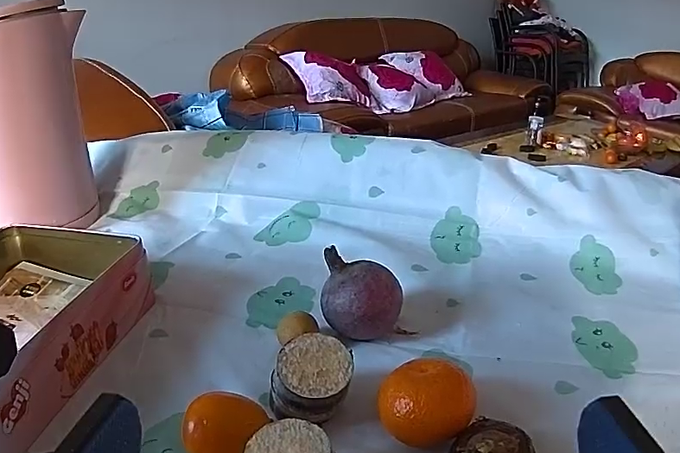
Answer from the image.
### If the pink kettle and the purple fruit at pixel <363, 297> were packed into a tray keeping their left-to-right order from the photo, which end would the purple fruit at pixel <363, 297> go in, right or left?
right

### Suppose a straight sweep across the picture passes the purple fruit at pixel <363, 297> and then the pink kettle. Does it end on the right or left side?
left

### Reading the picture as a north-up map, is the purple fruit at pixel <363, 297> further south than the pink kettle?
yes

### Treated as a south-up map, would the pink kettle lie to the north of the purple fruit at pixel <363, 297>?
no

